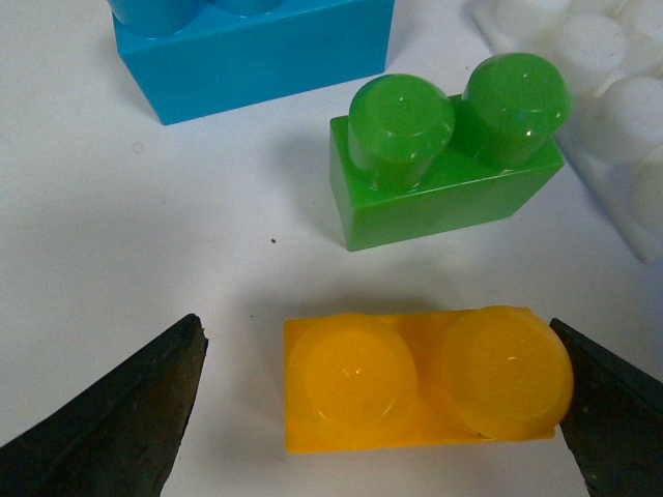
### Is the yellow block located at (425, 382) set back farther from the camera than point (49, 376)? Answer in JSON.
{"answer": false}

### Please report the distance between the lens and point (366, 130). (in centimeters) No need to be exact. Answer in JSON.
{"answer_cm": 10}

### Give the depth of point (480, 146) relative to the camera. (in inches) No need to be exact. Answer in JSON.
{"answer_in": 4}

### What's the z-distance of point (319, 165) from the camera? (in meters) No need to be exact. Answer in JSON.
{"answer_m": 0.16}

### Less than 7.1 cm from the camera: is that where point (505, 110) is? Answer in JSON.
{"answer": false}

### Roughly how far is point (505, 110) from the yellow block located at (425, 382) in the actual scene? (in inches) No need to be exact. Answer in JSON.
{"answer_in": 3}

